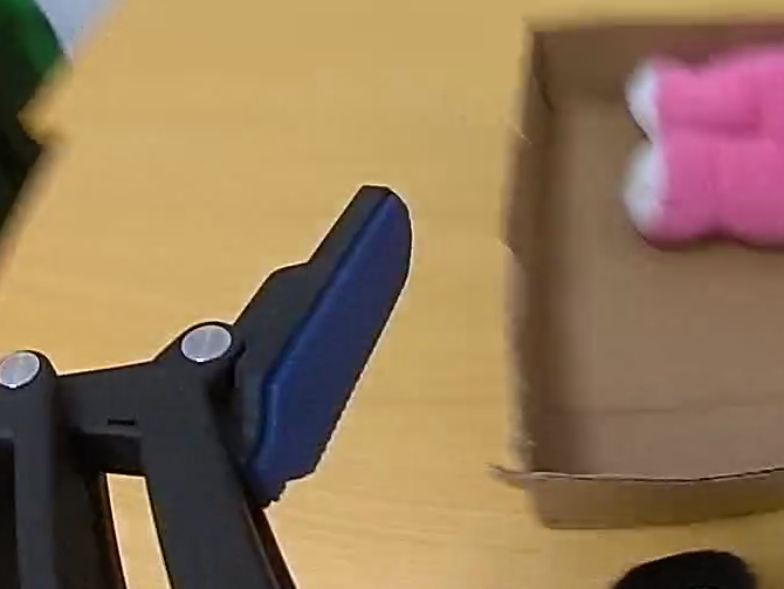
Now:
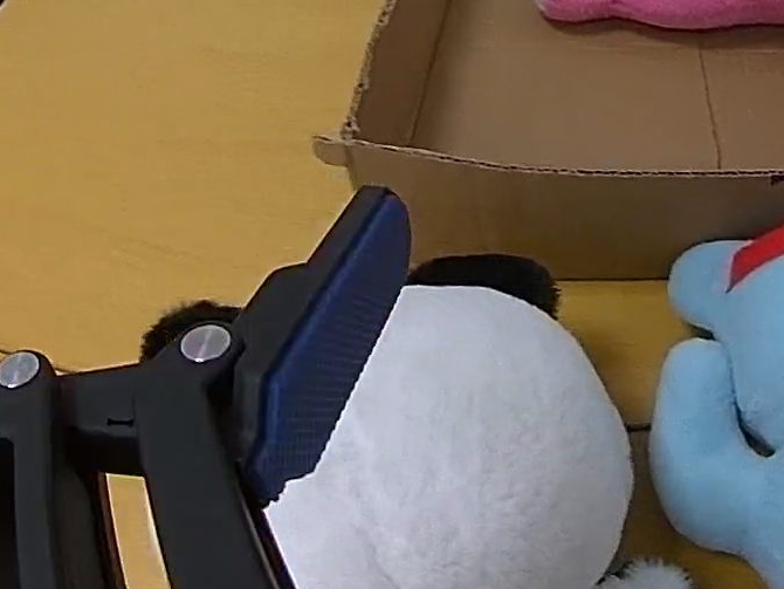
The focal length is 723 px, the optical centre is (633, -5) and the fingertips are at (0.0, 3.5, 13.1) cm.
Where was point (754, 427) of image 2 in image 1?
out of view
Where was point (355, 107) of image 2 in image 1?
[521, 417]
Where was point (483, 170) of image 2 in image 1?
[664, 484]
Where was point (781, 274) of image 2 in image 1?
out of view
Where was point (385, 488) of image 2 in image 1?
out of view
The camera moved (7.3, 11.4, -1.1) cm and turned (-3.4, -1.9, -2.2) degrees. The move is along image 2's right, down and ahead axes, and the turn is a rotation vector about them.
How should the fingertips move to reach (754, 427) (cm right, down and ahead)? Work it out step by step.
In image 1: out of view, so can't triangulate
Depth by eye ≈ 21.4 cm
Right of the camera ≈ 4.1 cm
Down from the camera ≈ 14.9 cm
From the fingertips = (right, down, depth) − fingertips = (4.1, 14.9, 21.4) − (0.0, 3.5, 13.1) = (4.1, 11.4, 8.3) cm
Would closing now pinch that exact spot? no
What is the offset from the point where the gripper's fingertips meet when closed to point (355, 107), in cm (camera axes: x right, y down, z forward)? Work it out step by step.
In image 1: (521, 417)
Lens distortion: too large to triangulate
Depth by eye ≈ 29.1 cm
Right of the camera ≈ -11.9 cm
Down from the camera ≈ 4.8 cm
From the fingertips = (right, down, depth) − fingertips = (-11.9, 4.8, 29.1) − (0.0, 3.5, 13.1) = (-11.9, 1.3, 16.0) cm
Would closing now pinch that exact spot? no
